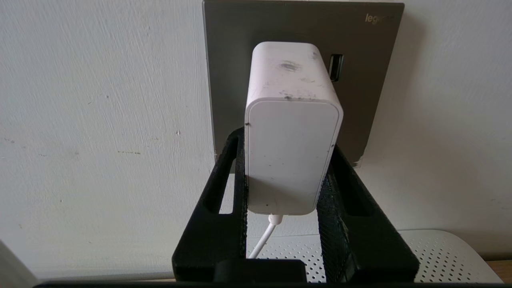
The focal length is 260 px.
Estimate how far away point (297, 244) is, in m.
0.190
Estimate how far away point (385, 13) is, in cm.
11.4
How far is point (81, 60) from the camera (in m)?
0.125
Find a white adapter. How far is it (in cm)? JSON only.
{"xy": [294, 112], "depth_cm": 8.2}
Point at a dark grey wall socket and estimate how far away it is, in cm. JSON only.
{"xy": [351, 28], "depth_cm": 11.7}
